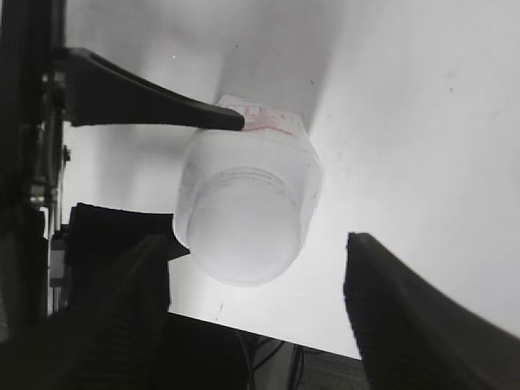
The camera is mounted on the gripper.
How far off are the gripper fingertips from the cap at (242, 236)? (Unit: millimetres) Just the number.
13
